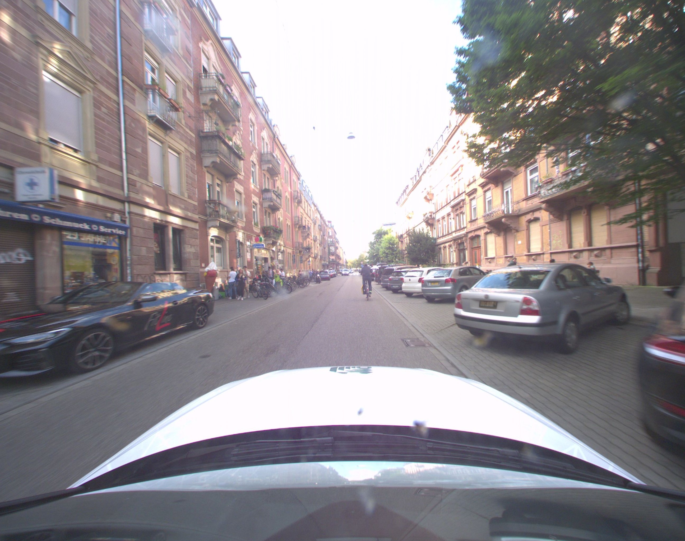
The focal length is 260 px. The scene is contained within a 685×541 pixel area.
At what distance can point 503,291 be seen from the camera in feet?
14.4

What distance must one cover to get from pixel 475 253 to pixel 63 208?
2796 cm

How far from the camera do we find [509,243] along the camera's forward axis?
19.7 metres

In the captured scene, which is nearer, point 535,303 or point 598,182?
point 535,303

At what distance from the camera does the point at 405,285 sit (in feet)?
42.6

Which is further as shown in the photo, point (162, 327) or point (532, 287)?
point (162, 327)

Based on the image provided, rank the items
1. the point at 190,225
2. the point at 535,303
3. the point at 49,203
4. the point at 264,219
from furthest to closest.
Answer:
the point at 264,219 > the point at 190,225 > the point at 49,203 > the point at 535,303

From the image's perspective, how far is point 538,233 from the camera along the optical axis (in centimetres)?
1664

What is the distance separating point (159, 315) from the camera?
543 cm

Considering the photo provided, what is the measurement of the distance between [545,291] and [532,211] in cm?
1594

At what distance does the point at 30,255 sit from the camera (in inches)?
262

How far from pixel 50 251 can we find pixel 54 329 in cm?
534

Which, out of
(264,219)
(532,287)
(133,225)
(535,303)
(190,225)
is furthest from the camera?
(264,219)

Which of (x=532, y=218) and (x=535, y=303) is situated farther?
(x=532, y=218)

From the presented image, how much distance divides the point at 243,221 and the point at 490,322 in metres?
18.5

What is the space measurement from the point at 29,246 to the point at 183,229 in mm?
5740

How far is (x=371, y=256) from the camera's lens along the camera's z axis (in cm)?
6694

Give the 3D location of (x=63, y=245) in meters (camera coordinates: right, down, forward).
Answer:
(-8.04, -0.65, 7.27)

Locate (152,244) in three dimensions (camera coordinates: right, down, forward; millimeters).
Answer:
(-7801, -974, 10244)

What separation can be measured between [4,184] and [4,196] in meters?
0.28

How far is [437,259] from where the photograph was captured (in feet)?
119

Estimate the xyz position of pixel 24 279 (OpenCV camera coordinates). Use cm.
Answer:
(-825, 27, 656)

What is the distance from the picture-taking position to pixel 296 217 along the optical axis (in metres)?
36.9
